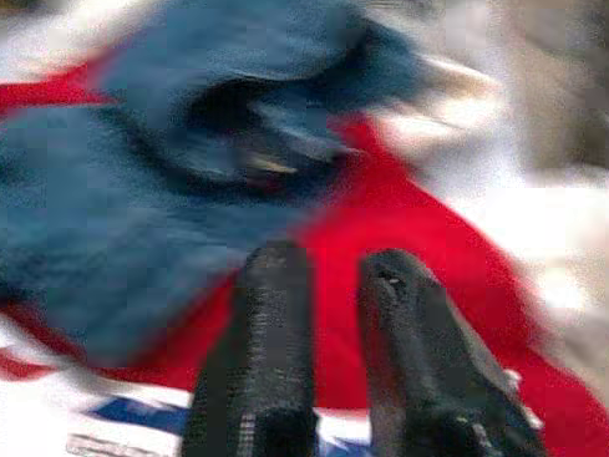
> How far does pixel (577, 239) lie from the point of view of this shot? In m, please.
0.188 meters
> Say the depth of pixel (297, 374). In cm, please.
6.2 centimeters
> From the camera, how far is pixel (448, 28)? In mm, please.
395 millimeters
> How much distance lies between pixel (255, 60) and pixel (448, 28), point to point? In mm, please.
241 millimeters
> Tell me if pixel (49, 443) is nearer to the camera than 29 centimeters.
yes
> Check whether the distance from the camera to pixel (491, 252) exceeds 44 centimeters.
no
